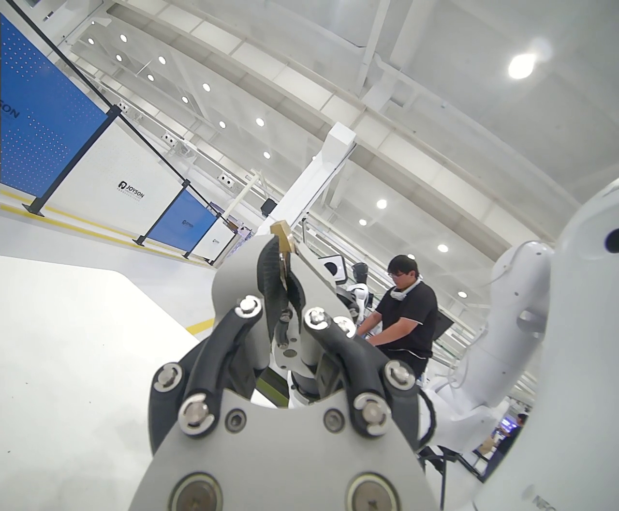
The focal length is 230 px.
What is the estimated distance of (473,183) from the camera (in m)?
6.622

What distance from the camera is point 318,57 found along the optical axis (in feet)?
21.264

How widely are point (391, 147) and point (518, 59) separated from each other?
3.153 m

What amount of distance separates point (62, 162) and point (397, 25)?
7.038m

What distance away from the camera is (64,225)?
1.971m

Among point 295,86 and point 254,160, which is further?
point 254,160

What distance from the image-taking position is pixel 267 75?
21.437ft

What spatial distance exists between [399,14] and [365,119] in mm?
2378

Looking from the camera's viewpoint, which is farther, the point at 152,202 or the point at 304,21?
the point at 304,21

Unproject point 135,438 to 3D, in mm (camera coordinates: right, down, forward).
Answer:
(-199, 228, 274)

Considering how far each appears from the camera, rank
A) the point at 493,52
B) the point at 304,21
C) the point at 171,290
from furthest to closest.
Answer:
the point at 304,21 > the point at 493,52 > the point at 171,290

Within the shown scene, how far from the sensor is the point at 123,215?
272.1cm

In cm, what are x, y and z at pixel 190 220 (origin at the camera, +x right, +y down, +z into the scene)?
(-176.4, -65.3, 395.8)

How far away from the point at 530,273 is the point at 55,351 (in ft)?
2.363

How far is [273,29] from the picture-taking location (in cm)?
632.6

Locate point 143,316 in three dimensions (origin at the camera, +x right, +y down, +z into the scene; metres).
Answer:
(-0.352, 0.138, 0.536)

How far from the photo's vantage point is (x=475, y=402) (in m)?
0.376

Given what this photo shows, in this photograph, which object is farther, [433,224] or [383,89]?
[433,224]

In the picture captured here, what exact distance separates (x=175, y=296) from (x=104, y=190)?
4.345ft

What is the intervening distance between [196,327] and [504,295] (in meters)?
2.356

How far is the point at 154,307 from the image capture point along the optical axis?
1.993ft

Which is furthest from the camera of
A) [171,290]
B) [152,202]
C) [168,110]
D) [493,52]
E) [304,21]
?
[168,110]

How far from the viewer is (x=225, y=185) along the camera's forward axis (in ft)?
23.963
